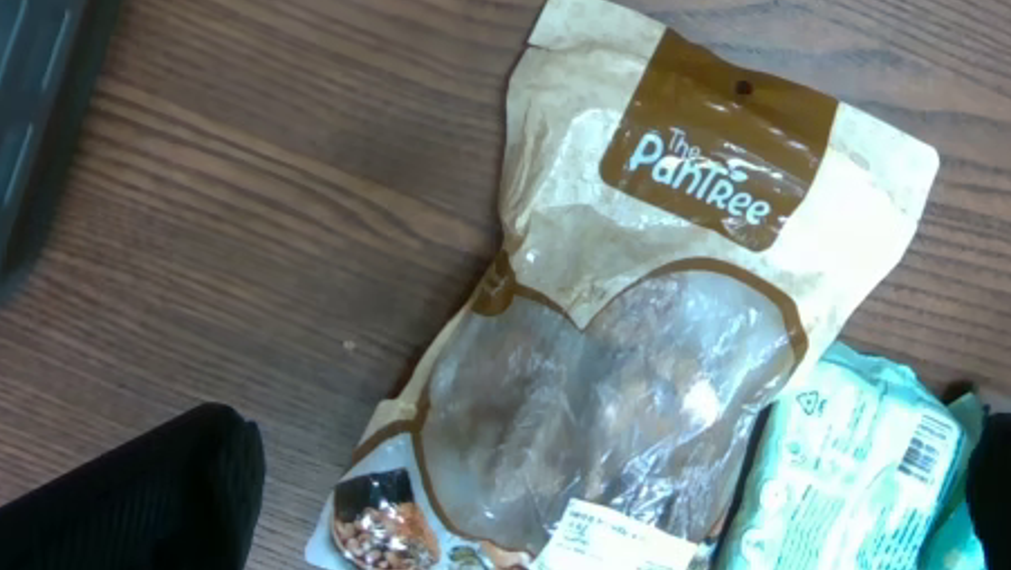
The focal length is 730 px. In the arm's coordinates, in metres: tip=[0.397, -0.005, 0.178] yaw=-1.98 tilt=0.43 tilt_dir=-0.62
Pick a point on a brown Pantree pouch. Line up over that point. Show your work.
Brown Pantree pouch: pixel (716, 198)
Going straight down, the gripper lands at: (560, 275)
Error right in the image: about 0.054 m
Error up in the image: about 0.026 m
Image right, in the arm's axes = (cos(yaw), sin(yaw)) = (cos(-1.98), sin(-1.98)) = (-0.398, -0.917)
Image up, in the arm's axes = (-sin(yaw), cos(yaw)) = (0.917, -0.398)
Move = error right * image right + error up * image up = 0.054 * (-0.398, -0.917) + 0.026 * (0.917, -0.398) = (0.002, -0.060) m
Target = tip + move = (0.397, -0.005) + (0.002, -0.060) = (0.399, -0.065) m
Distance to move = sqrt(0.002^2 + (-0.060)^2) = 0.060 m
Lined up already (within 0.02 m)? 0.060 >= 0.02, so no
